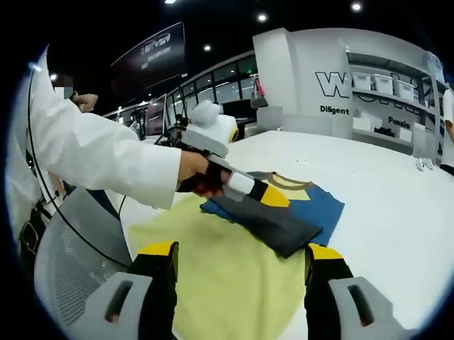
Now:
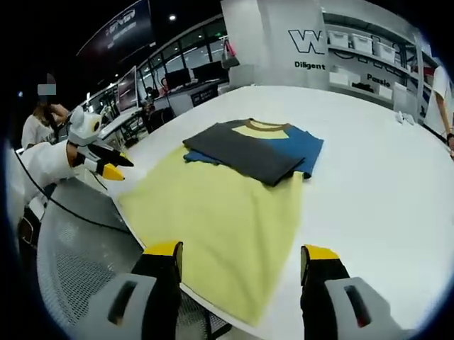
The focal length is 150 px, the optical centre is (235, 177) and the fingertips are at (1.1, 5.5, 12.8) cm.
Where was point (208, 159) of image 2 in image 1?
[225, 214]
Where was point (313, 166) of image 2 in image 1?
[331, 235]
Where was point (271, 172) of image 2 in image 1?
[286, 242]
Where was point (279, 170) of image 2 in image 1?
[295, 240]
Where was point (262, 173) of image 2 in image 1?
[277, 241]
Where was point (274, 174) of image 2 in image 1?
[289, 245]
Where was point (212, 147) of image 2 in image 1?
[230, 202]
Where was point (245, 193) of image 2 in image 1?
[256, 261]
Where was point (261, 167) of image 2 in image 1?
[276, 234]
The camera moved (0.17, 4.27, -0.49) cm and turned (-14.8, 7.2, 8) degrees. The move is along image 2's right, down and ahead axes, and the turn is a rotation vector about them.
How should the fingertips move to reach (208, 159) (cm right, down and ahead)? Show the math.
Same point in image 1: (225, 214)
Lens distortion: too large to triangulate
Depth by eye ≈ 32.5 cm
Right of the camera ≈ -5.9 cm
Down from the camera ≈ -4.1 cm
From the fingertips = (right, down, depth) − fingertips = (-5.9, -4.1, 32.5) − (1.1, 5.5, 12.8) = (-7.0, -9.6, 19.7) cm
Would closing now pinch that exact spot? no
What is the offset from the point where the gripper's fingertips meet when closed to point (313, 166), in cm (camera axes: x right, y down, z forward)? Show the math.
Same point in image 1: (331, 235)
Lens distortion: too large to triangulate
Depth by eye ≈ 24.5 cm
Right of the camera ≈ 14.2 cm
Down from the camera ≈ -2.1 cm
From the fingertips = (right, down, depth) − fingertips = (14.2, -2.1, 24.5) − (1.1, 5.5, 12.8) = (13.1, -7.6, 11.7) cm
Would closing now pinch that exact spot? no
